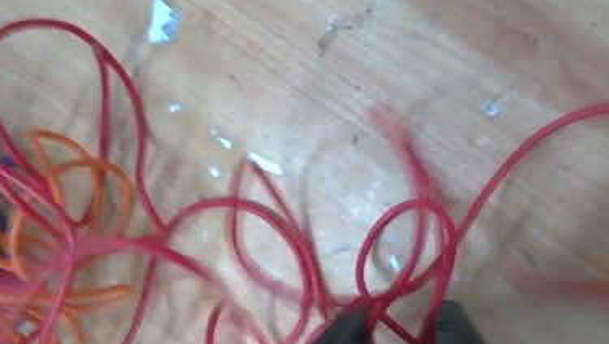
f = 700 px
How far does the spot at pixel column 70, row 304 lie from the point of view of this shot?
A. 7 cm
B. 12 cm
C. 19 cm
D. 31 cm
C. 19 cm
Camera-to-spot at pixel column 174, row 133 range?
A. 39 cm
B. 18 cm
B. 18 cm
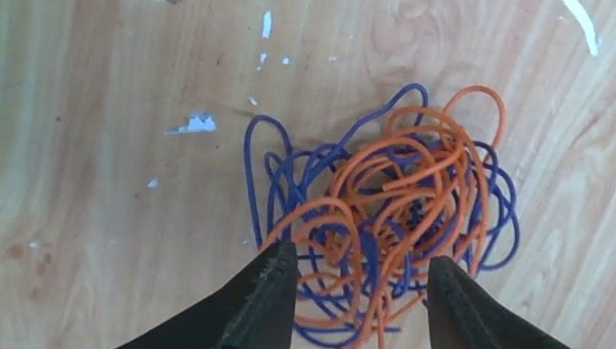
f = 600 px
How far does the spot at pixel column 314, row 45 lie from the point of view of this shot?
A. 12 cm
B. 20 cm
B. 20 cm
Camera-to-spot at pixel column 132, row 334 range?
A. 13 cm
B. 24 cm
C. 7 cm
B. 24 cm
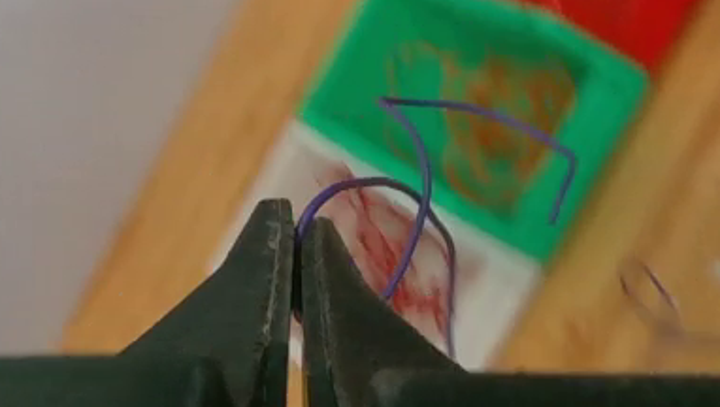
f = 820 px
How far does the spot at pixel column 225, row 17 lie from the point of view of this shot?
A. 114 cm
B. 48 cm
C. 74 cm
C. 74 cm
Camera-to-spot at pixel column 575, row 264 range?
A. 23 cm
B. 49 cm
B. 49 cm
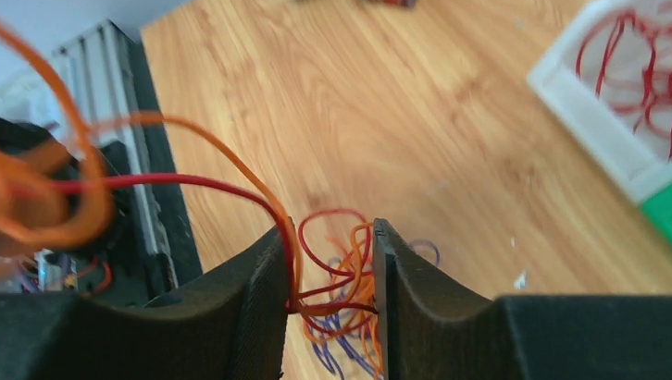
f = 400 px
How far does the spot at pixel column 246, row 194 lie from the point of view of this shot?
A. 14 cm
B. 36 cm
C. 22 cm
D. 8 cm
B. 36 cm
Camera-to-spot at pixel column 260, row 157 range?
A. 38 cm
B. 19 cm
C. 5 cm
D. 10 cm
A. 38 cm
